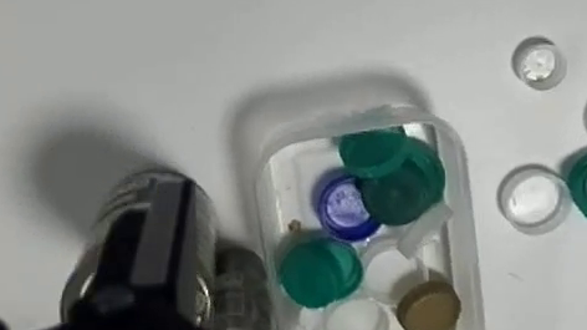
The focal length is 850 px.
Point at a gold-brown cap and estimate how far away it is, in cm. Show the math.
Pixel: (428, 308)
Edges: (401, 324), (457, 296)
Span in the image = √((457 − 401)² + (324 − 296)²) = 63 px
Physical span ≈ 3.8 cm
Distance = focal length × physical span / span in the image = 850 × 3.8 / 63 = 51.3 cm
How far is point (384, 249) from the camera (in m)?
0.52
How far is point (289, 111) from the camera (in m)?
0.50
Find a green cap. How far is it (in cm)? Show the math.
Pixel: (322, 270)
Edges: (284, 287), (355, 252)
Span in the image = √((355 − 284)² + (287 − 252)²) = 79 px
Physical span ≈ 4.8 cm
Distance = focal length × physical span / span in the image = 850 × 4.8 / 79 = 51.6 cm
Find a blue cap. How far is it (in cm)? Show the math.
Pixel: (351, 223)
Edges: (326, 178), (359, 240)
Span in the image = √((359 − 326)² + (240 − 178)²) = 70 px
Physical span ≈ 4.3 cm
Distance = focal length × physical span / span in the image = 850 × 4.3 / 70 = 52.2 cm
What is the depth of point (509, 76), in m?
0.50
